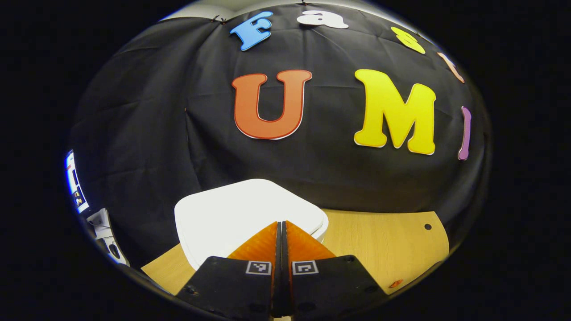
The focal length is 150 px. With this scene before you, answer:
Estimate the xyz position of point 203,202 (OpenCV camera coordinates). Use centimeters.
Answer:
(-13.9, 7.5, 21.0)

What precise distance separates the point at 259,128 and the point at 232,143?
13.4 centimetres

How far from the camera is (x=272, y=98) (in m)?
0.444

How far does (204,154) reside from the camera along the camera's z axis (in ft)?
1.965

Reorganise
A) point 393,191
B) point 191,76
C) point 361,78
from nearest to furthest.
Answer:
1. point 361,78
2. point 393,191
3. point 191,76

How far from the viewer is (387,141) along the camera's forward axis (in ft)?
1.150

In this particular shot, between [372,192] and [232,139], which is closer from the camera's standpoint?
[372,192]

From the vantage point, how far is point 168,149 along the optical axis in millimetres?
502

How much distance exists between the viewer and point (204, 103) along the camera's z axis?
509 millimetres

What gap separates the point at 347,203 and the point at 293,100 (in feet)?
1.560

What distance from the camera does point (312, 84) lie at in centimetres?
38.8

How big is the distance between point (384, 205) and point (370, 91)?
0.488 meters

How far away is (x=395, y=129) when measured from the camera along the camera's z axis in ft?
1.074

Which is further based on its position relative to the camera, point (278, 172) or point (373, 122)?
point (278, 172)

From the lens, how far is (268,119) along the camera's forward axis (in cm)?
46.5

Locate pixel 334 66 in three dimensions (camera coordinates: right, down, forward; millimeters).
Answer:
(167, -368, 343)

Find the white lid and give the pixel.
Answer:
[243,209]

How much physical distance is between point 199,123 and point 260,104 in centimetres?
31.1
